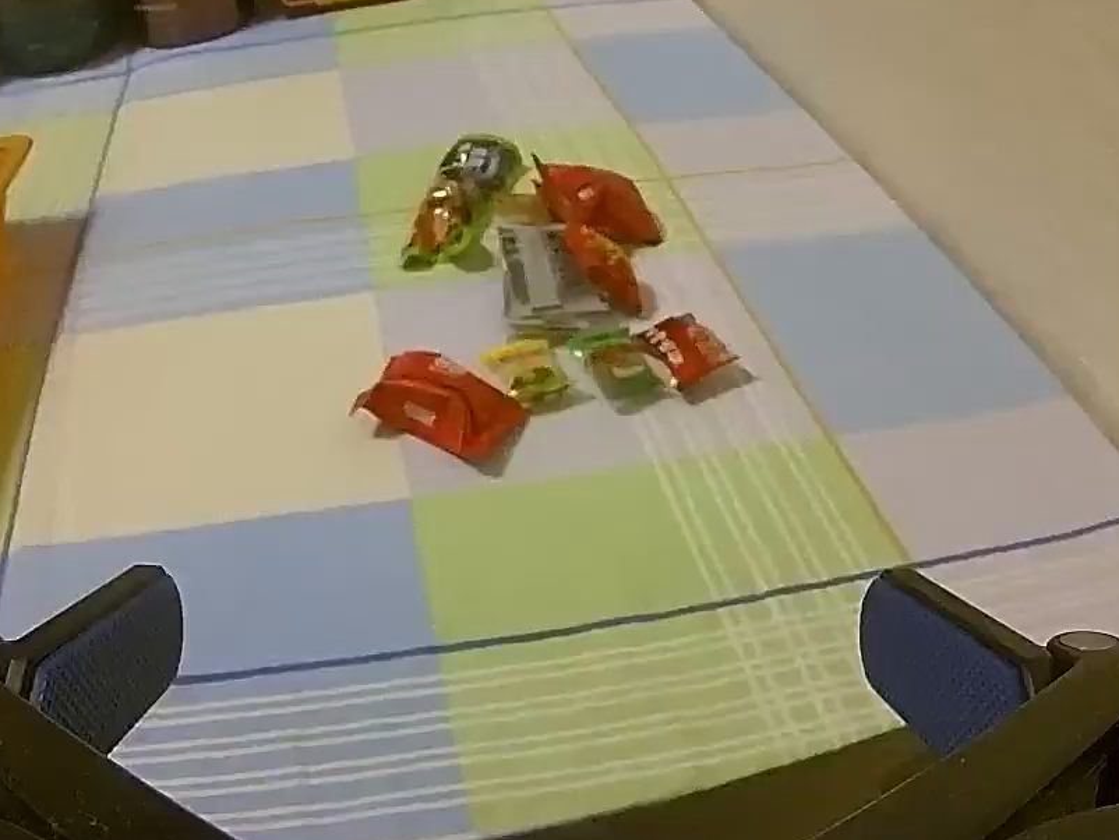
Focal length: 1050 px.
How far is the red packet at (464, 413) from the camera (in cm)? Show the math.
Actual size ≈ 5.9 cm
Edges: (382, 374), (509, 435)
Apparent size = √((509 - 382)² + (435 - 374)²) = 141 px
Depth = focal length · actual size / apparent size = 1050 · 5.9 / 141 = 43.9 cm
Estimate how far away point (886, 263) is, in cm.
51.6
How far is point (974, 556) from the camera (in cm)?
36.2
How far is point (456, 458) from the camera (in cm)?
42.3
